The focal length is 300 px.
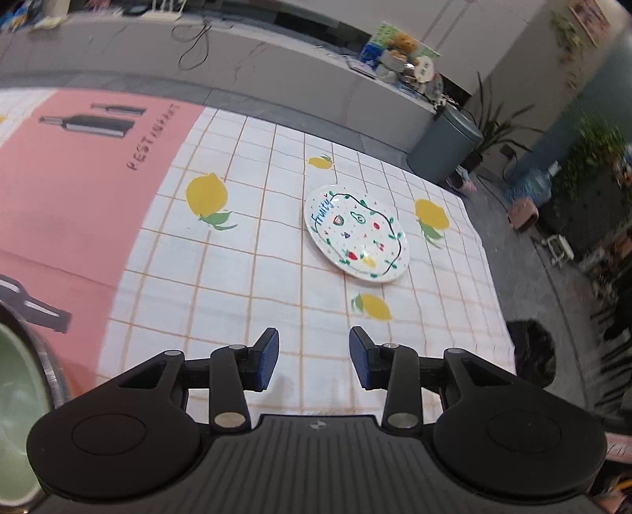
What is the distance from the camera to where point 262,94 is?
1208 millimetres

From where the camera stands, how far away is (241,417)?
6.1cm

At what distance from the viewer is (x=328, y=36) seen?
3.960ft

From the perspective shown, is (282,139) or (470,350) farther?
(282,139)

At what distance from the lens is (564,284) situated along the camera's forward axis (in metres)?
1.80

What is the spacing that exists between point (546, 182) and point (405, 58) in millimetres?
1492

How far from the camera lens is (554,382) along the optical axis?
1.06 meters

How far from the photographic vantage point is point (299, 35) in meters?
1.18

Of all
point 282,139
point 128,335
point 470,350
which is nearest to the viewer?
point 128,335

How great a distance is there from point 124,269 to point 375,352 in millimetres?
220

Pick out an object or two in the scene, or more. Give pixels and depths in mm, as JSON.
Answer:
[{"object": "pink panel", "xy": [75, 189], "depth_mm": 226}, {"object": "grey bin", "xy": [444, 146], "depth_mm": 1269}, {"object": "tablecloth", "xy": [245, 261], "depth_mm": 274}]

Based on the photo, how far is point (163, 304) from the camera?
0.716 feet

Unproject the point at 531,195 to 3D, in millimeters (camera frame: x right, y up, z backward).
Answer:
(1677, 540, -1801)

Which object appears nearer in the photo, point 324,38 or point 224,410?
point 224,410

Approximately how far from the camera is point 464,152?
126.0cm

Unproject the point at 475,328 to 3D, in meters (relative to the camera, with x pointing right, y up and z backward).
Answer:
(0.223, -0.089, -0.363)

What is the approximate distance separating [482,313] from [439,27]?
61.26 inches

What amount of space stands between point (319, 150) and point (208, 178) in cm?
19.4
